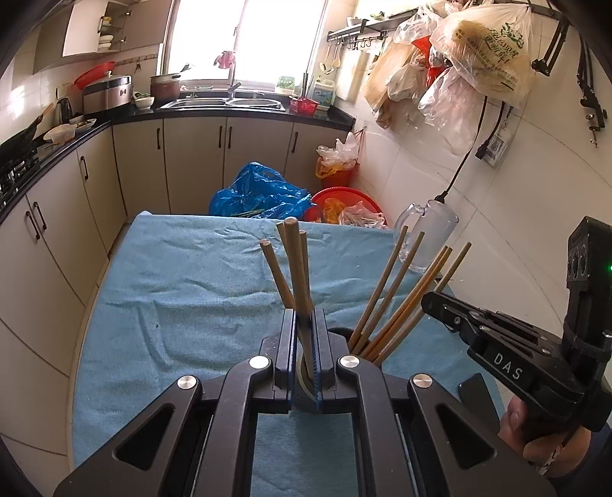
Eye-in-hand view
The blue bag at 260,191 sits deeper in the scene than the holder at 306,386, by 587 millimetres.
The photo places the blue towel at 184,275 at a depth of 345 millimetres.
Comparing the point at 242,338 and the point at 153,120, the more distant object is the point at 153,120.
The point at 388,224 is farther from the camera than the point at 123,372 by 727 millimetres.
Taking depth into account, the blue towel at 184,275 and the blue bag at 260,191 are 511 millimetres apart.
